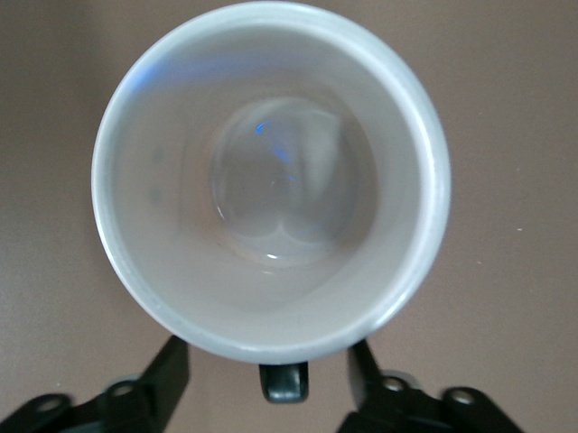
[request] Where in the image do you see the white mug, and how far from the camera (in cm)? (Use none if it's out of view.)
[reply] (271, 180), 17.6 cm
